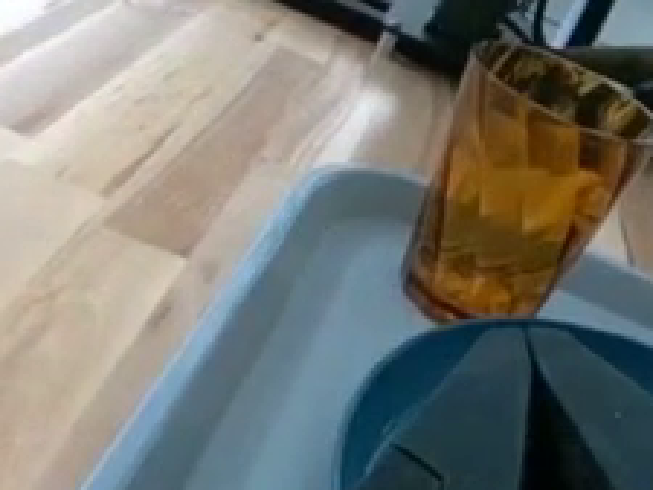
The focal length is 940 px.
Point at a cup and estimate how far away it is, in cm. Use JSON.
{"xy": [552, 134], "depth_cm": 39.9}
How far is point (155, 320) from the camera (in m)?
0.36
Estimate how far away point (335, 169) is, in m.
0.49
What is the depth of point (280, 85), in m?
0.60
